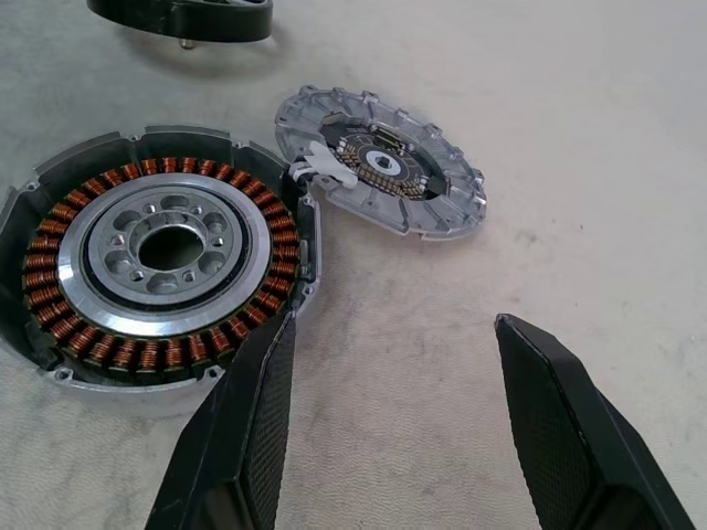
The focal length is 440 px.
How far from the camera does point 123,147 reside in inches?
5.56

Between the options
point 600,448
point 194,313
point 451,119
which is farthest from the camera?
point 451,119

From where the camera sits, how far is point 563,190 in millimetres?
210

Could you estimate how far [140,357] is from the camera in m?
0.106

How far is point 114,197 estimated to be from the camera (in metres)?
0.130

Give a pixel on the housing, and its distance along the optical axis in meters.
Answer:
[166,253], 0.136 meters

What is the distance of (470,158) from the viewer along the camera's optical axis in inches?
8.25

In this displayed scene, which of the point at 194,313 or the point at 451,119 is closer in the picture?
the point at 194,313

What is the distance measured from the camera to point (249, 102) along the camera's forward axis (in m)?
0.202

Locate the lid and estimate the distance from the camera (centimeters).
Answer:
(381, 159), 17.5 centimeters

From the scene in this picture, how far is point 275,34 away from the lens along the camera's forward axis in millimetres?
244

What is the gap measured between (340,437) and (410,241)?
3.18 inches

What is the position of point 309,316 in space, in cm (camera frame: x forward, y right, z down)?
(14.5, -1.3, 1.7)

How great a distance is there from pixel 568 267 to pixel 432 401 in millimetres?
90

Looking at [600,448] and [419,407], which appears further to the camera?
[419,407]

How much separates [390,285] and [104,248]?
0.092 m

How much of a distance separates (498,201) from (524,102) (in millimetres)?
91

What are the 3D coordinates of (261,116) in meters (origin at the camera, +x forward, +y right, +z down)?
(0.198, -0.040, -0.068)

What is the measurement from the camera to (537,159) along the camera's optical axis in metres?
0.220
